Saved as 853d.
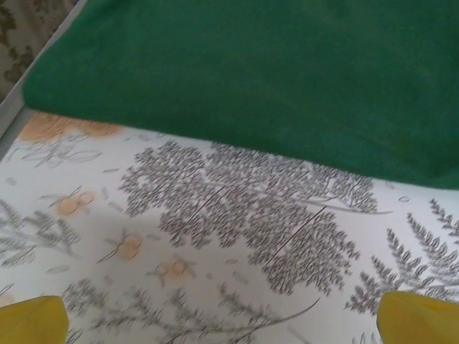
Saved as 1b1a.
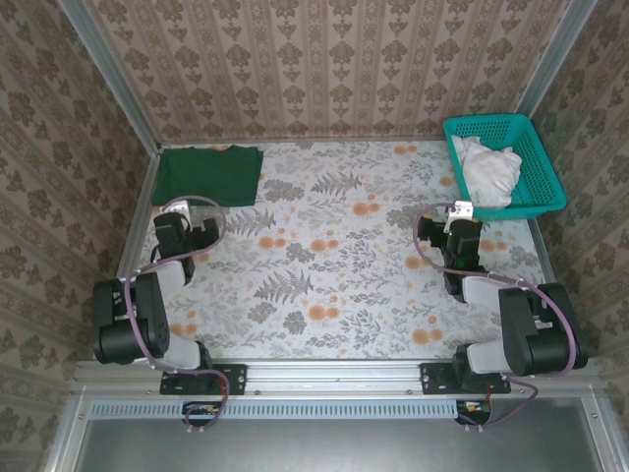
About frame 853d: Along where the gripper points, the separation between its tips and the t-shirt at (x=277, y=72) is 16.1 cm.
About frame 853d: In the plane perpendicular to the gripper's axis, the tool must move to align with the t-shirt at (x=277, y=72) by 4.0 cm right and 5.3 cm up.
